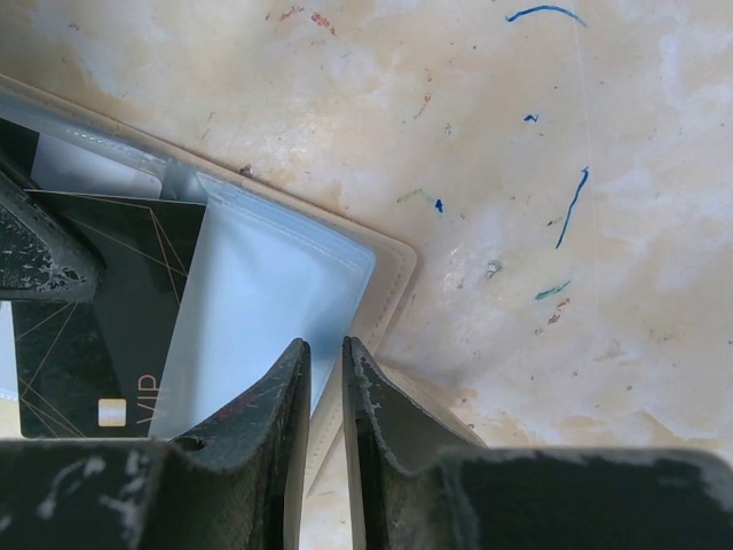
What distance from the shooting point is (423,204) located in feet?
0.499

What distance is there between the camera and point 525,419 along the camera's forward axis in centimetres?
16.9

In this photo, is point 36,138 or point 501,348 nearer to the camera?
point 36,138

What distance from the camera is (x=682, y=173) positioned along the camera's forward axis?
0.147 m

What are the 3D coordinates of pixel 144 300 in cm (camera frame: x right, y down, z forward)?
(-6.9, 0.8, 14.9)

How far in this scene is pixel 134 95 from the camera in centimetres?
14.7

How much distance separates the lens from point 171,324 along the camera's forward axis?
6.09 inches

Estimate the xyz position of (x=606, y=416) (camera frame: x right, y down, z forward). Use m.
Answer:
(0.079, 0.047, 0.167)

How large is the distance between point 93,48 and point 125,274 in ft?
0.226

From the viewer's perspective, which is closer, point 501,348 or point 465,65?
point 465,65

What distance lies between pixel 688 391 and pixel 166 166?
0.585 ft

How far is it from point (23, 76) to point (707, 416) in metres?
0.243

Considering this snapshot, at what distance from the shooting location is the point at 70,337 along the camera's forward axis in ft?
0.483

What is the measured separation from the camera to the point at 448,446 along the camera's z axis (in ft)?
0.245

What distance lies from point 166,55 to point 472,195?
0.330 ft

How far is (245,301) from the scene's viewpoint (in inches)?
6.23
